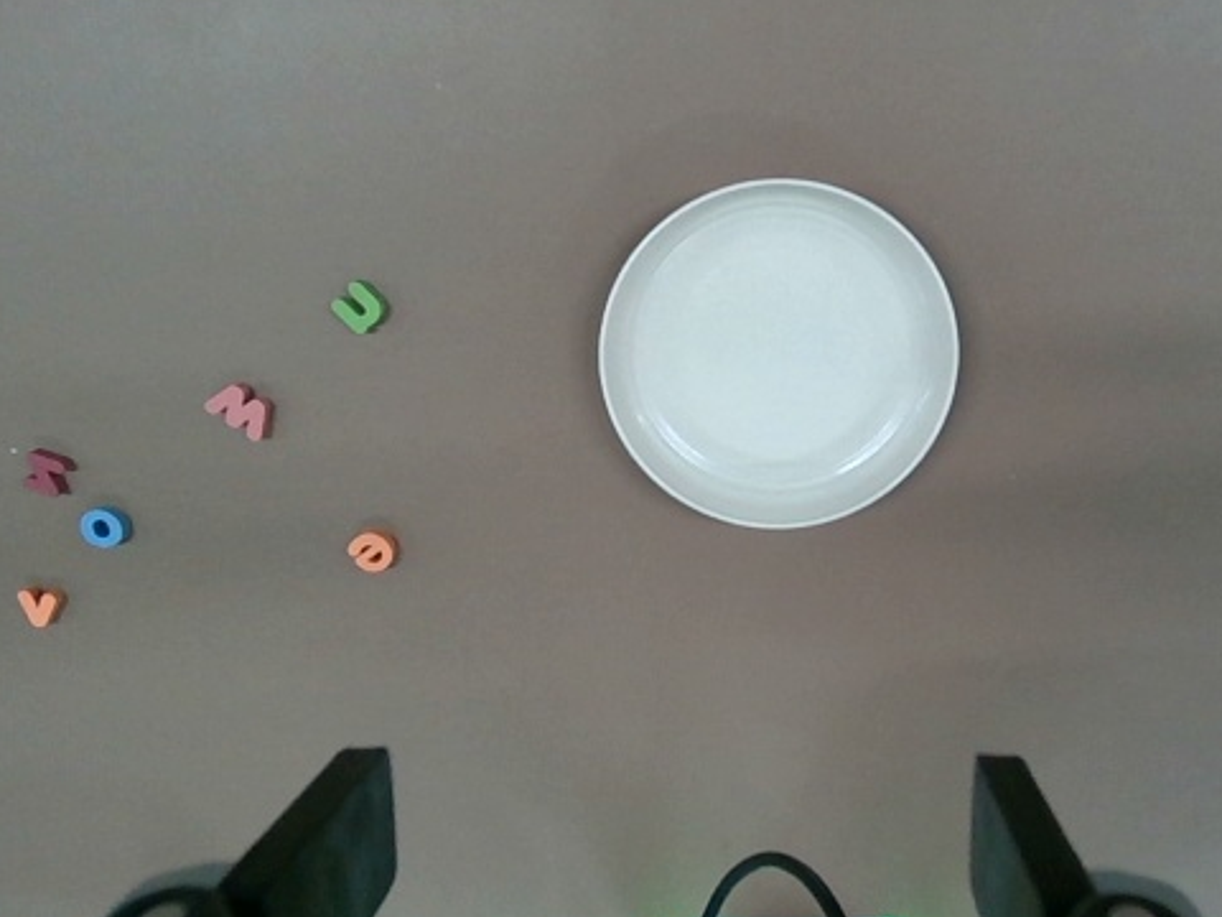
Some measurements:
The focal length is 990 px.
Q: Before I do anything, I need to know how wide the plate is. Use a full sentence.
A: The breadth of the plate is about 197 mm.
